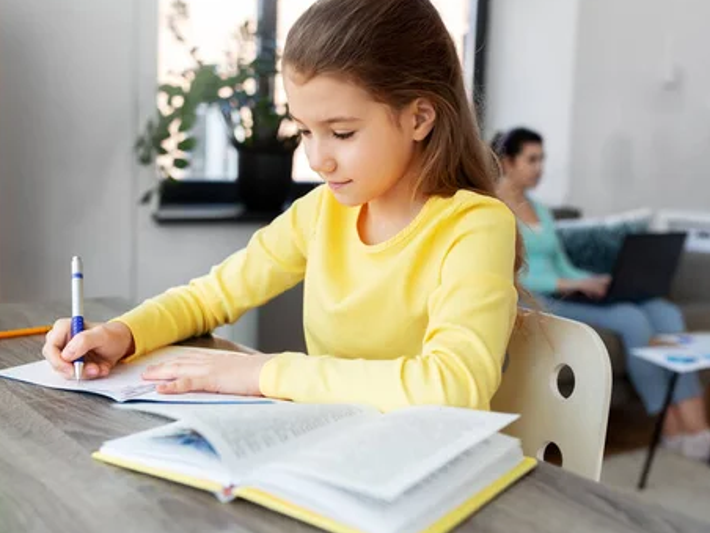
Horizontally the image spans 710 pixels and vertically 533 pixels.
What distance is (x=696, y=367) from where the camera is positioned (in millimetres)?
2138

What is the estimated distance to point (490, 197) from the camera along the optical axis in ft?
3.43

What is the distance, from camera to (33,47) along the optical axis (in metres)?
2.59

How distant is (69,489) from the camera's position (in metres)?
0.61

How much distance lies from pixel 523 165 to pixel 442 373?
7.40 feet

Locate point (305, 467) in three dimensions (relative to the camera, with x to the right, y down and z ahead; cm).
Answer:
(-3, 14, 58)

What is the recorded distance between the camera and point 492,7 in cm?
402

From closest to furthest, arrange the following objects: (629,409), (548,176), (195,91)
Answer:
(195,91), (629,409), (548,176)

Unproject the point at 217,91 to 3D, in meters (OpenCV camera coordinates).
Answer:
(-0.46, -0.58, 2.78)

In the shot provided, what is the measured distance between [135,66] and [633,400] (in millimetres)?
2006

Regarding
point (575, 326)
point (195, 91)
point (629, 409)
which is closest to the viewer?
point (575, 326)

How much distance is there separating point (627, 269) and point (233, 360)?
6.94 ft

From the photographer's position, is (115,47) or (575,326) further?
(115,47)

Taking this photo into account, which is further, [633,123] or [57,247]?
[633,123]

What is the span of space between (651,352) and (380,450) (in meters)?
1.87

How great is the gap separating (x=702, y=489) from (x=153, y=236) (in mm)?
1923

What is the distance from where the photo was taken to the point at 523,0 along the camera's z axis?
3.90 metres

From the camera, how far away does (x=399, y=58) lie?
98 cm

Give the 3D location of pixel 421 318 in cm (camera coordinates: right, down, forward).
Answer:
(8, 6, 103)

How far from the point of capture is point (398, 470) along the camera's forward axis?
57 cm

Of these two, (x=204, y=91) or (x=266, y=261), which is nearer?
(x=266, y=261)

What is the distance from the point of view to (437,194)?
1.07 meters

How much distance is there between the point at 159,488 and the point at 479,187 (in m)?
0.63
